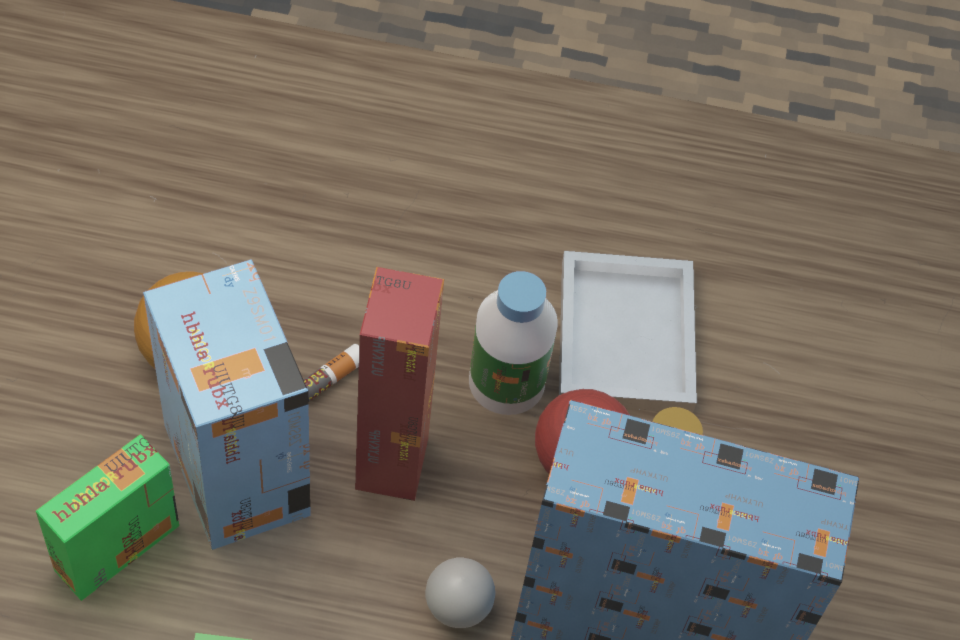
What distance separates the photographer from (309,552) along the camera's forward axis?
3.639 ft

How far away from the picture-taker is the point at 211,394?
3.222ft

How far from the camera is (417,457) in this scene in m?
1.083

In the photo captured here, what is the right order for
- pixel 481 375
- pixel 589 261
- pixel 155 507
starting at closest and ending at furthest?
pixel 155 507
pixel 481 375
pixel 589 261

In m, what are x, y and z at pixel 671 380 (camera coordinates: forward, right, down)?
(1.193, 0.130, 0.041)

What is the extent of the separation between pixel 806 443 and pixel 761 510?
0.260 metres

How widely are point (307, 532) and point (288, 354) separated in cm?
16.4

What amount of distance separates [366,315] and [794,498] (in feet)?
0.835

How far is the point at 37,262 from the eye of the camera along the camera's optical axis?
1211 millimetres

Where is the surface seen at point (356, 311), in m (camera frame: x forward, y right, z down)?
(1.208, -0.085, -0.006)

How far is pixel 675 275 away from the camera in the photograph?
123.7 cm

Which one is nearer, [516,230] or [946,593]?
[946,593]

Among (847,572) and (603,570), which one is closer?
(603,570)

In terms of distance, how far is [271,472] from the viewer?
1.052 m

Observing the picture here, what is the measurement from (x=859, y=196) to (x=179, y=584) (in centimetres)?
56.8

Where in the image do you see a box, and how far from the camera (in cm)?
(231, 402), 98.0 cm

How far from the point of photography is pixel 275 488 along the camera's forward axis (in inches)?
42.16

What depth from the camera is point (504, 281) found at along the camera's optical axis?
109.7 centimetres
